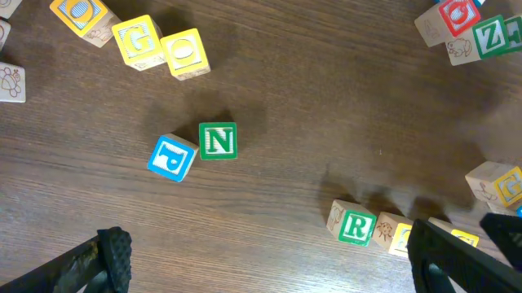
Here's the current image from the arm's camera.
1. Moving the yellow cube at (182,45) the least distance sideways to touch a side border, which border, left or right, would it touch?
left
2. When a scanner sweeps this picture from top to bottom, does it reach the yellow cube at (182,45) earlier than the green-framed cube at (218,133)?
yes
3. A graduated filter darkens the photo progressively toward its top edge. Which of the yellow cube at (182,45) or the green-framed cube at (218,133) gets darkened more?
the yellow cube
